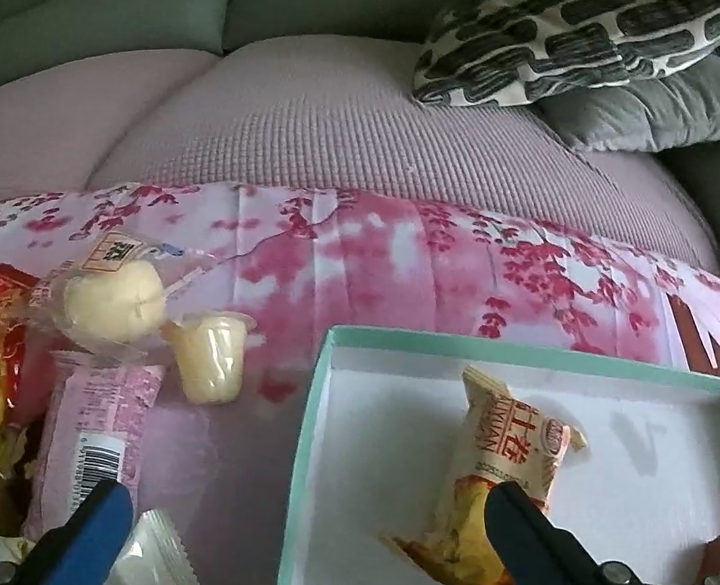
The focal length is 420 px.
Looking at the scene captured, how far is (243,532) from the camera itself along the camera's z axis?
0.145 m

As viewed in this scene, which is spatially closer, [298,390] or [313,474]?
[313,474]

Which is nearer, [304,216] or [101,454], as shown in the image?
[101,454]

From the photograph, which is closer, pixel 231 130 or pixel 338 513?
pixel 338 513

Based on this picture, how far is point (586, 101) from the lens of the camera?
38.7cm

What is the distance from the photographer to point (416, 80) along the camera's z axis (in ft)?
1.412

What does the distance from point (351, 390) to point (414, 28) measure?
0.760 meters

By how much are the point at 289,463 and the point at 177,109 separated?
42.6 centimetres

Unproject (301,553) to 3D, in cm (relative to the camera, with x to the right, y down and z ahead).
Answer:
(-2.1, 10.0, 13.8)

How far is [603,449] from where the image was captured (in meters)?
0.184

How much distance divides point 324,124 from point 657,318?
0.330 meters

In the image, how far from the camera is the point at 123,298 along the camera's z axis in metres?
0.172

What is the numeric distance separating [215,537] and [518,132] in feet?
1.429

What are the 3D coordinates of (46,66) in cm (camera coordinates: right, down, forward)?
(-68.3, -57.7, 66.4)

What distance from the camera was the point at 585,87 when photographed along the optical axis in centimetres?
38.4

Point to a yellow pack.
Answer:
(497, 475)

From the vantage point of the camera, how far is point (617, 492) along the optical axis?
16.8cm

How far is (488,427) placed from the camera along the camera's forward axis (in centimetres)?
14.7
